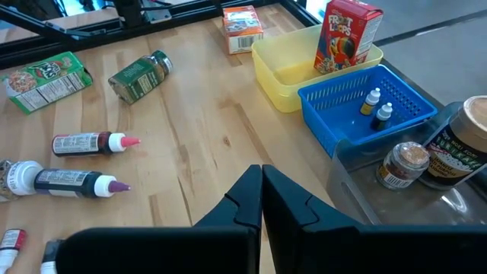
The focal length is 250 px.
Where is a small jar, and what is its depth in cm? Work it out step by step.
Position in the image: (403, 167)
Edges: (383, 185), (422, 146)
Size in pixels = sqrt((422 - 383)^2 + (185 - 146)^2) = 55 px
Actual size: about 6.5 cm
Depth = focal length * actual size / size in pixels = 250 * 6.5 / 55 = 29.5 cm
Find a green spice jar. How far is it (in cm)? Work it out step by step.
Position in the image: (142, 75)
Edges: (117, 93), (168, 59)
Size in pixels = sqrt((168 - 117)^2 + (93 - 59)^2) = 61 px
Actual size: about 10.9 cm
Depth = focal length * actual size / size in pixels = 250 * 10.9 / 61 = 44.7 cm
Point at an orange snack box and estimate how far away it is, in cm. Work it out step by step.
Position in the image: (244, 31)
Edges: (224, 31), (261, 26)
Size in pixels = sqrt((261 - 224)^2 + (31 - 26)^2) = 37 px
Actual size: about 7.2 cm
Depth = focal length * actual size / size in pixels = 250 * 7.2 / 37 = 48.6 cm
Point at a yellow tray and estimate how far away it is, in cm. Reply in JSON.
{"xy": [284, 52], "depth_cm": 45.2}
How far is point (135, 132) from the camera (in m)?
0.400
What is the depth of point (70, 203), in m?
0.329
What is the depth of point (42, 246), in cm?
29.7
